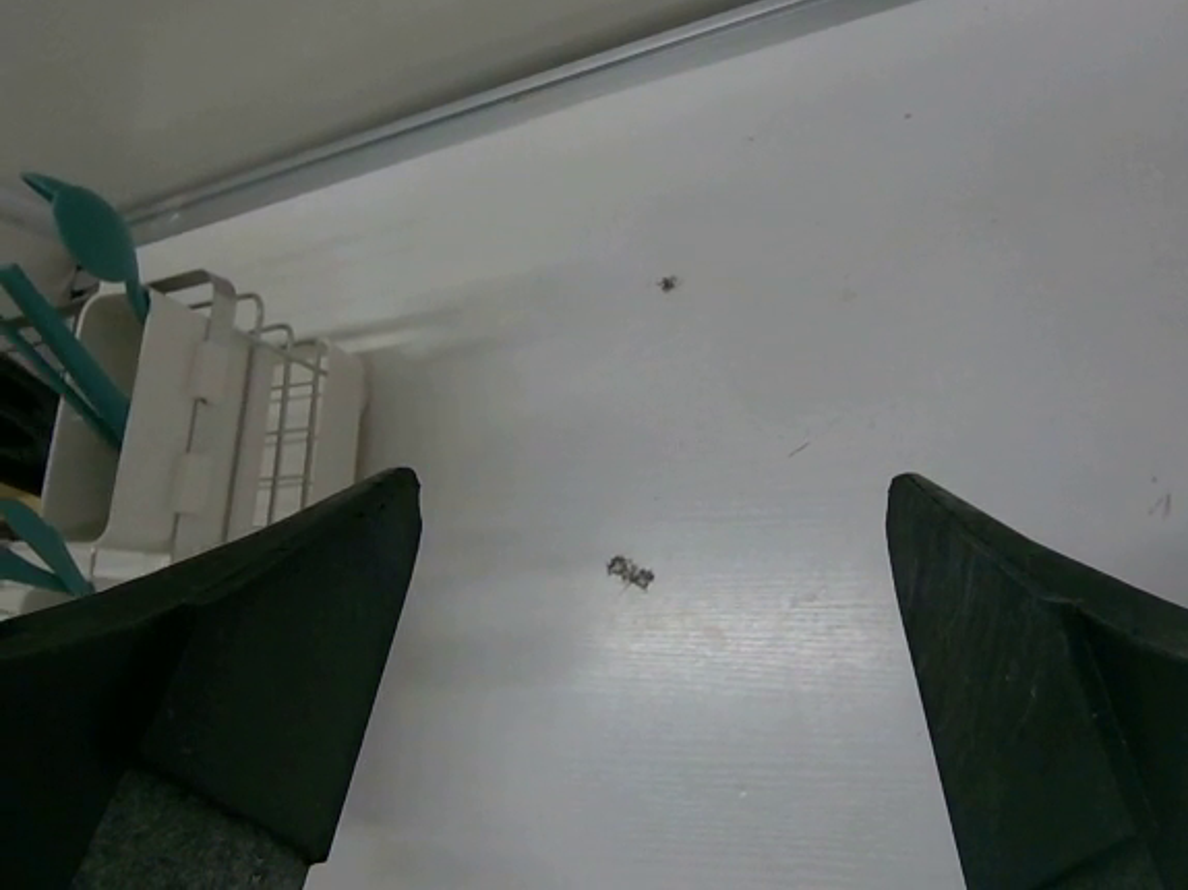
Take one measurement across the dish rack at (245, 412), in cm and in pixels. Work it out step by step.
Physical size ≈ 17.2 cm
Opposite edges: (47, 461), (342, 350)
Apparent size = √((342 − 47)² + (461 − 350)²) = 315 px
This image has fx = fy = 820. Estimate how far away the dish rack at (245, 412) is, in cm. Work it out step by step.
Distance from the camera = focal length × physical size ÷ apparent size = 820 × 17.2 ÷ 315 = 44.8 cm
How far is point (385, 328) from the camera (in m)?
0.567
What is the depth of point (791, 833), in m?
0.376
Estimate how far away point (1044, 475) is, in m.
0.371
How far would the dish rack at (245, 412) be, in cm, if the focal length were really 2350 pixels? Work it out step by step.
Distance from the camera = focal length × physical size ÷ apparent size = 2350 × 17.2 ÷ 315 = 128.3 cm
